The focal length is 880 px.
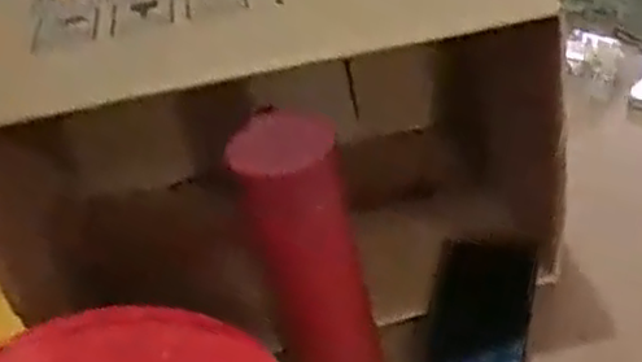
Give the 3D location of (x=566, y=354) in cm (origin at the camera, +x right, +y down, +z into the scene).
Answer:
(18.8, 13.4, 65.6)

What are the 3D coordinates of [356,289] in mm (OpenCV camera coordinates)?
(25, 77, 622)

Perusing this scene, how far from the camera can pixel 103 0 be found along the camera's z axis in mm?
727

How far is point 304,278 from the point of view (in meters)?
0.611

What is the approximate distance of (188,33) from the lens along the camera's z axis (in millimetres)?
666

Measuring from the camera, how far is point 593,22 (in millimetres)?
1201

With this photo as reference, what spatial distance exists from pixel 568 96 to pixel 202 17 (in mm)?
451

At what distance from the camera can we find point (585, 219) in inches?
31.21

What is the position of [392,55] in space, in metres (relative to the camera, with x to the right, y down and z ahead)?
(0.076, -0.130, 0.933)

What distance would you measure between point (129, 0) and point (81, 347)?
0.920 feet

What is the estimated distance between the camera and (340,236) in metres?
0.601

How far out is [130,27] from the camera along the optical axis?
0.678m

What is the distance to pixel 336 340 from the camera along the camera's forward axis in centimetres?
63.4

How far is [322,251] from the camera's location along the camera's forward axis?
1.971 ft

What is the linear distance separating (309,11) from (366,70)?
253mm
